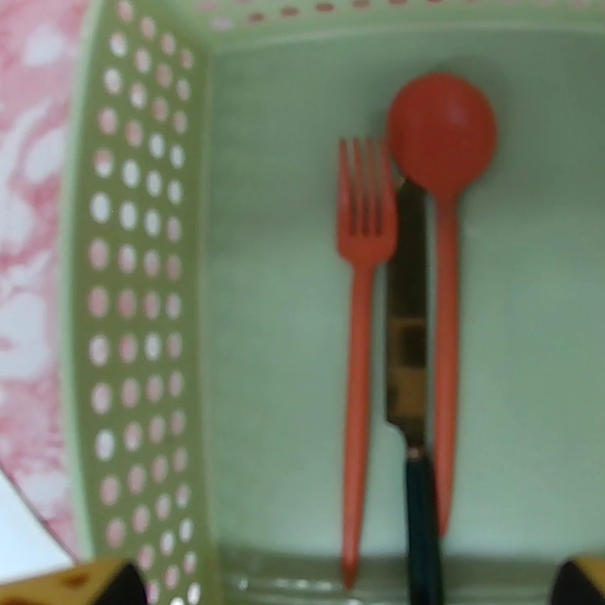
**Question:** If you swept your gaze across the photo from one side edge to the other, which edge, right or left, should you start from to reach the black-handled knife at 405,272 as early as possible?
**Answer:** right

**Question:** Suppose another picture is butted against this photo's right edge. Is the black-handled knife at 405,272 nearer that shared border than the opposite edge?
**Answer:** yes

